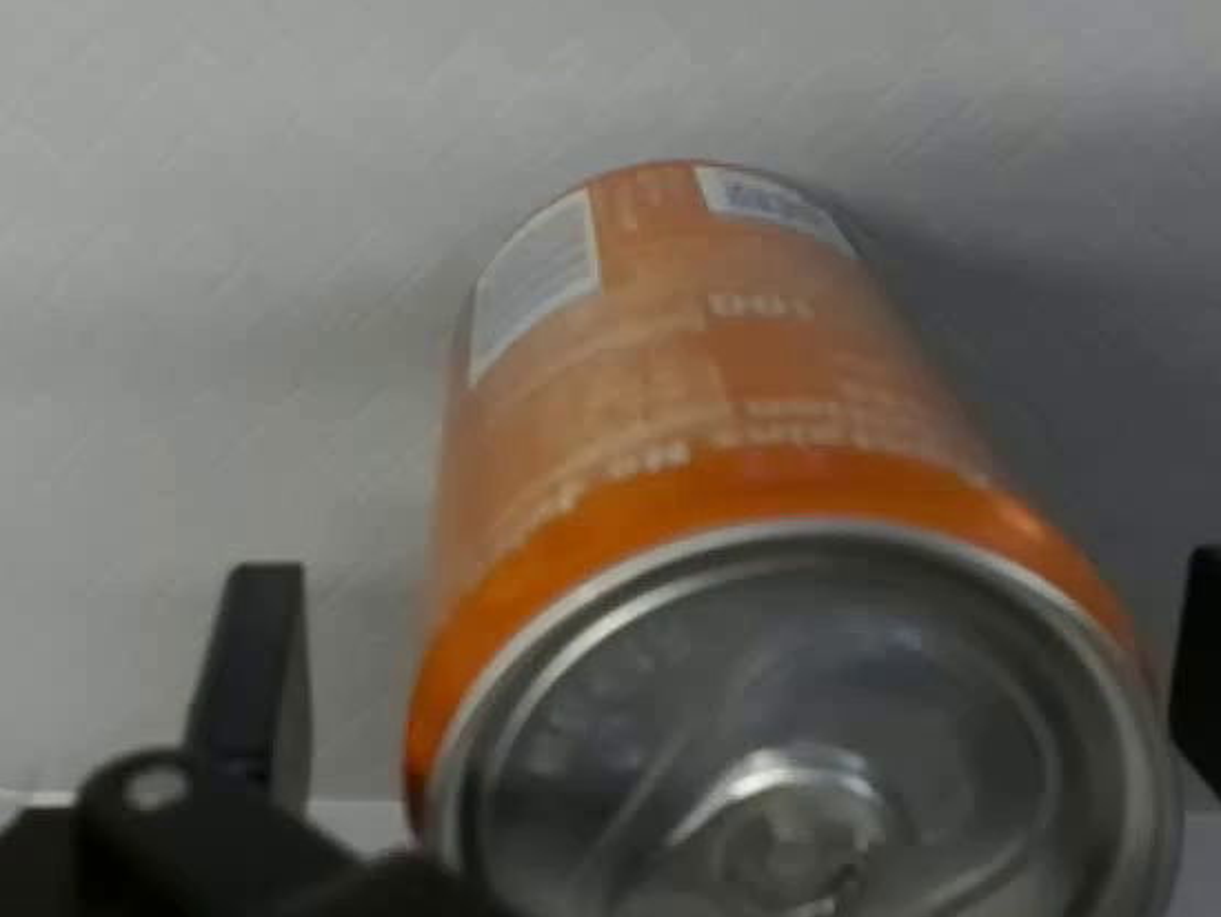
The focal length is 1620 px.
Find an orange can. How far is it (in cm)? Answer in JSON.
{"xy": [784, 729], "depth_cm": 11.5}
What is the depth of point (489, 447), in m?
0.144
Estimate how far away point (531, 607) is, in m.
0.115
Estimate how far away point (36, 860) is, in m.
0.114
